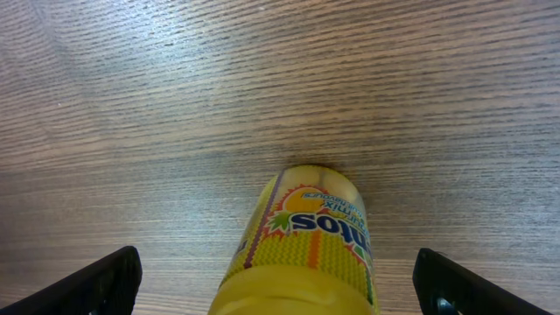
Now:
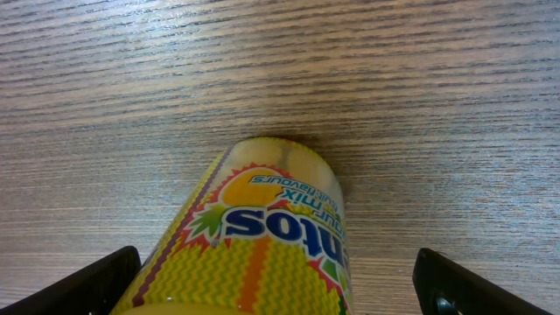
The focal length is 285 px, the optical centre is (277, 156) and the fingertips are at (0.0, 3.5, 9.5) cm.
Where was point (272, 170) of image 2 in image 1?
[315, 189]
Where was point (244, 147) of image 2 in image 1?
[291, 172]
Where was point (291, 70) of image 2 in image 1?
[325, 118]
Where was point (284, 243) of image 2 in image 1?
[329, 234]
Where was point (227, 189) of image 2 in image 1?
[287, 202]
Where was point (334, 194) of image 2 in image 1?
[359, 206]
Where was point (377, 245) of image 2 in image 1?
[394, 248]
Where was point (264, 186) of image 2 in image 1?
[312, 199]
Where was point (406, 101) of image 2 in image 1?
[409, 138]
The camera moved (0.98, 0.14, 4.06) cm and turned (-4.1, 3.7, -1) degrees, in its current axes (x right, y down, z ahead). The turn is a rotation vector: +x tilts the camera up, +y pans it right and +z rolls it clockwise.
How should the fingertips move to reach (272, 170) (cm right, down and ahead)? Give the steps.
In image 1: (315, 189)
Lens distortion: small
Without the rotation = (315, 189) rotated by (4.1, -3.7, 1) degrees = (296, 169)
Disparity in x = 296 - 272 = 24 px
Pixels from centre = 296 - 277 = 19 px
Depth = (focal length · move right - pixels from centre · move ahead) / disparity = (285 · 0.98 - 19 · 4.06) / 24 = (279.3 - 77.14) / 24 = 202.16 / 24 = 8.4 cm
Right of the camera = (x - centre x) · depth / focal length = (272 - 277) · 8.4 / 285 = -0.1 cm
Down from the camera = (y - centre y) · depth / focal length = (170 - 156) · 8.4 / 285 = 0.4 cm
Offset = (right, down, depth) - fingertips = (-0.1, 0.4, 8.4) - (0.0, 3.5, 9.5) = (-0.1, -3.1, -1.1) cm
Would the fingertips close on that exact spot? no
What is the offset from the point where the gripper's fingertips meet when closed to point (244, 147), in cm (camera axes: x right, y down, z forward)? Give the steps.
In image 1: (291, 172)
Lens distortion: small
Without the rotation = (291, 172) rotated by (4.1, -3.7, 1) degrees = (272, 152)
Disparity in x = 272 - 244 = 28 px
Pixels from centre = 272 - 277 = -5 px
Depth = (focal length · move right - pixels from centre · move ahead) / disparity = (285 · 0.98 - (-5) · 4.06) / 28 = (279.3 - (-20.3)) / 28 = 299.6 / 28 = 10.7 cm
Right of the camera = (x - centre x) · depth / focal length = (244 - 277) · 10.7 / 285 = -1.2 cm
Down from the camera = (y - centre y) · depth / focal length = (147 - 156) · 10.7 / 285 = -0.3 cm
Offset = (right, down, depth) - fingertips = (-1.2, -0.3, 10.7) - (0.0, 3.5, 9.5) = (-1.2, -3.8, 1.2) cm
Would the fingertips close on that exact spot? no
